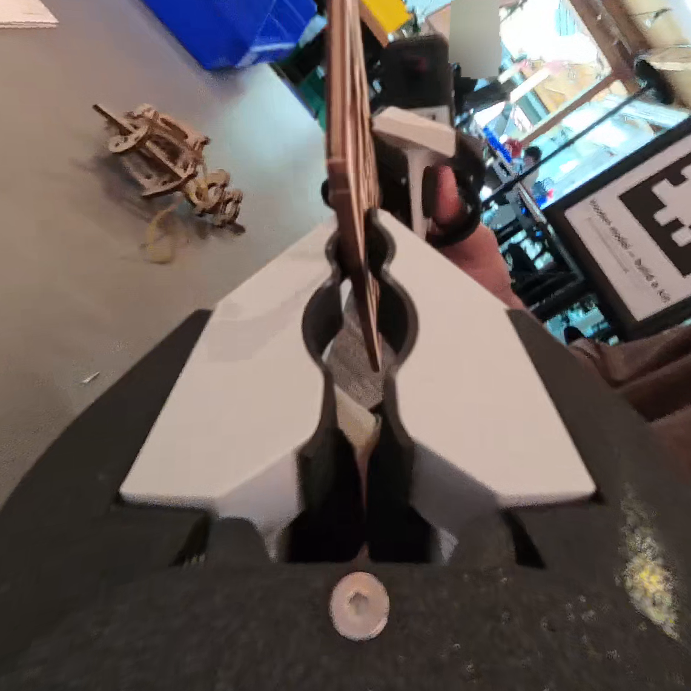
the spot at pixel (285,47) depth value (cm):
55
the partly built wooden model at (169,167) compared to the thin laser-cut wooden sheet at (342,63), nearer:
thin laser-cut wooden sheet
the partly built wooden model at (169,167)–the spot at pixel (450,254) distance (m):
0.17
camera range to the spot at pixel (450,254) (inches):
11
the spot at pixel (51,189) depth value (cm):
24
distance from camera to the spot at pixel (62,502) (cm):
7
